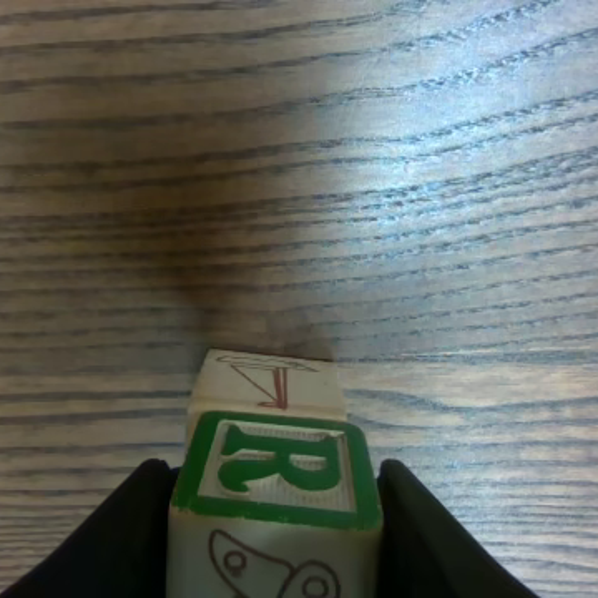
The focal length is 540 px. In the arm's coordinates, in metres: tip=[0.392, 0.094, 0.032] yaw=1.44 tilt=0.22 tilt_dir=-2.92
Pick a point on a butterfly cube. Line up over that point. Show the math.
Butterfly cube: at (274, 507)
Where the gripper would land: (253, 491)
Offset right in the image ≈ 0.004 m
Offset up in the image ≈ 0.009 m, after correcting for the viewing angle (in raw pixels, the point is below the landing spot)
Image right, in the arm's axes = (cos(yaw), sin(yaw)) = (cos(1.44), sin(1.44)) = (0.130, 0.991)
Image up, in the arm's axes = (-sin(yaw), cos(yaw)) = (-0.991, 0.130)
Move = offset right × image right + offset up × image up = 0.004 × (0.130, 0.991) + 0.009 × (-0.991, 0.130) = (-0.008, 0.005) m
Target = tip + move = (0.392, 0.094) + (-0.008, 0.005) = (0.384, 0.099) m
Distance to move = √((-0.008)² + 0.005²) = 0.009 m
Lined up to begin with (within 0.02 m)? 0.009 < 0.02, so yes
